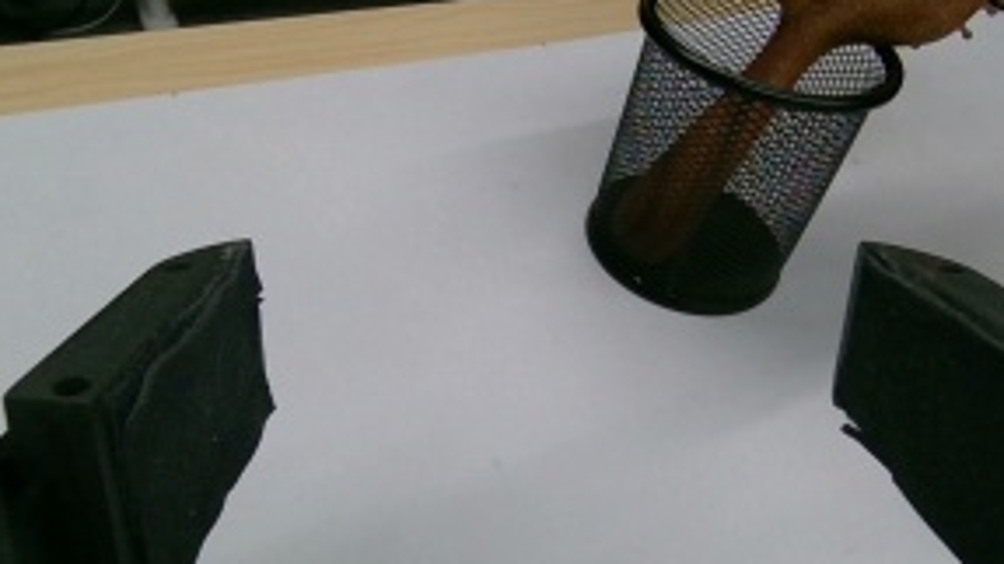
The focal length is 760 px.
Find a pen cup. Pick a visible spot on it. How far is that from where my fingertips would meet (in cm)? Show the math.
Where the fingertips would meet: pixel (567, 334), depth ≈ 11.4 cm
Pen cup: pixel (708, 15), depth ≈ 28.4 cm
Forward = object depth − fingertip depth = 28.4 − 11.4 = 17.0 cm
Right of the fingertips ≈ 6.7 cm
Down from the fingertips ≈ -10.8 cm
Distance = √(forward² + right² + down²) = √(17.0² + 6.7² + (-10.8)²) = 21.2 cm
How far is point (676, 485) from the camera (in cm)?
24.0
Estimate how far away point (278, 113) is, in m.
0.350
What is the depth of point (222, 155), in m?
0.323
